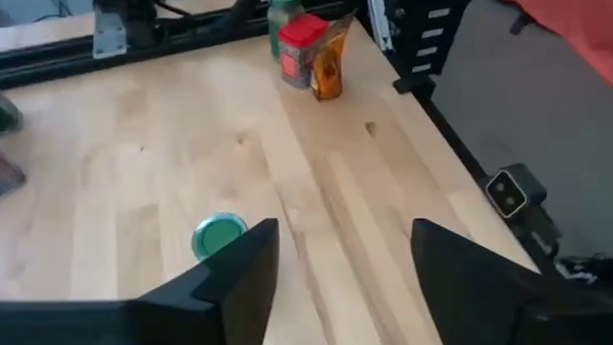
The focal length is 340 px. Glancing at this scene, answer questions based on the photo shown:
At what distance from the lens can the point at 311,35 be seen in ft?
1.50

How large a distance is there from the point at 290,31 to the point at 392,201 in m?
0.26

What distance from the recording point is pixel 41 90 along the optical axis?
0.53 m

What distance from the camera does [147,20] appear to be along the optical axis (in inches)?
20.74

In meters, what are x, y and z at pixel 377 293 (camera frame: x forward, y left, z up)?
(0.337, -0.072, -0.122)

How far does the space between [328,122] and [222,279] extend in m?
0.42

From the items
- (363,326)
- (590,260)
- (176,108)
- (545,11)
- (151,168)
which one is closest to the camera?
(363,326)

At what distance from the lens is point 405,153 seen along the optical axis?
43.9cm

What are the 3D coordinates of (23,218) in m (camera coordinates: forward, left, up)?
(0.400, 0.330, -0.054)

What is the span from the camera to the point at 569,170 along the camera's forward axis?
132.2cm

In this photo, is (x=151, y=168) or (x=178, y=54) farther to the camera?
(x=178, y=54)

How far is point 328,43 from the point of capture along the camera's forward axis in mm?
459

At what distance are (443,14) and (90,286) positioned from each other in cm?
72.0

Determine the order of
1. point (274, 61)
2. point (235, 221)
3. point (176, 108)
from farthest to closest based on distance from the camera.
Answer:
point (274, 61) → point (176, 108) → point (235, 221)

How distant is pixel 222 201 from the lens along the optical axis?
0.41m

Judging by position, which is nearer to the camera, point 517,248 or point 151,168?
point 517,248

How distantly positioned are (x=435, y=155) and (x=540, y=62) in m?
1.76

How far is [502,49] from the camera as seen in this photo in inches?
71.49

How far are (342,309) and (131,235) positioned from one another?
0.806 feet

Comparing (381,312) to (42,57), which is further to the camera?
(42,57)

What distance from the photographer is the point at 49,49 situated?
55.6cm

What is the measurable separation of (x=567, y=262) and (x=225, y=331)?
4.611 ft

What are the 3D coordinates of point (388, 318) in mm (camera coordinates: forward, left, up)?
(322, -79, -140)
